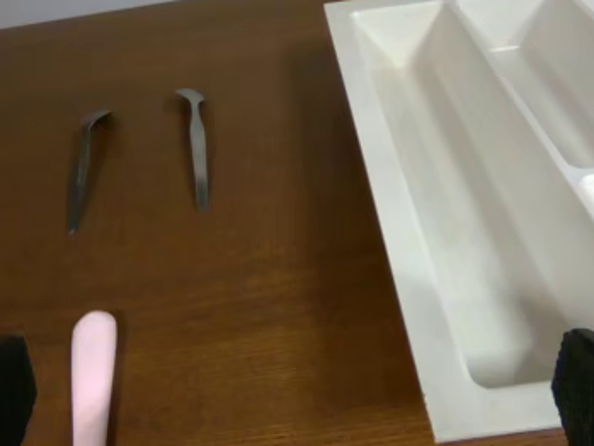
Tell me the distance between the camera and the metal spoon @ (188, 94). Measure in mm. Use a full sentence.
=> The metal spoon @ (188, 94) is at a depth of 435 mm.
Left or right of the claw is the metal spoon @ (188, 94)? Use a full sentence.
=> The lateral correction needed for the metal spoon @ (188, 94) is to the left.
how much to nudge the hand left or right for the pink handle
Measure in mm. Use a full sentence.
=> The off-center distance of the pink handle from the gripper centerline is 101 mm left.
How far in front of the tool tip does the pink handle sit along the tool axis, ignoring sideways offset, in mm? Use a full sentence.
=> The approach depth from the fingertips to the pink handle is about 138 mm.
